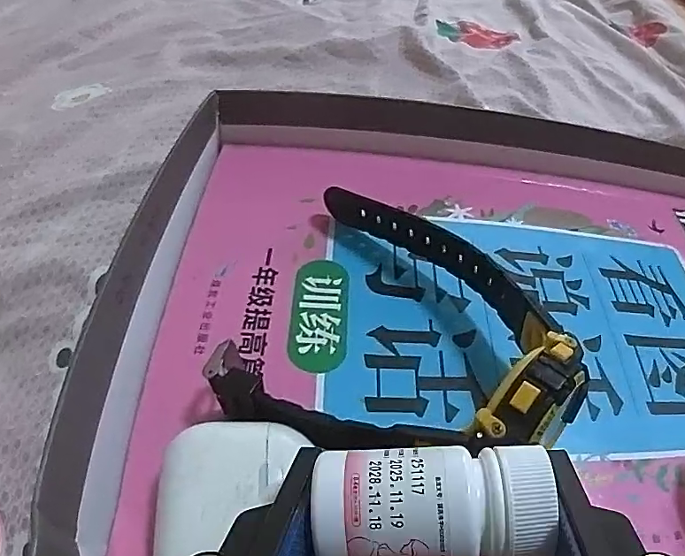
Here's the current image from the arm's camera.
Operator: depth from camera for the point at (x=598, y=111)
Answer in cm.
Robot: 35.4 cm from the camera.
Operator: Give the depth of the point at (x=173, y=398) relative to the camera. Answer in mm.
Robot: That's 165 mm.
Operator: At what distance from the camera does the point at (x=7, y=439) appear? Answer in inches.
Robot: Around 5.9 in.
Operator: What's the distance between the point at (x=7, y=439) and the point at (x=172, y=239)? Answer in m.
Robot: roughly 0.096 m
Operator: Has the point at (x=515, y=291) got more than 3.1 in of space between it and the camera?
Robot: yes
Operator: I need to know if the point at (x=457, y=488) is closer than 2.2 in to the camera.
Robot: no
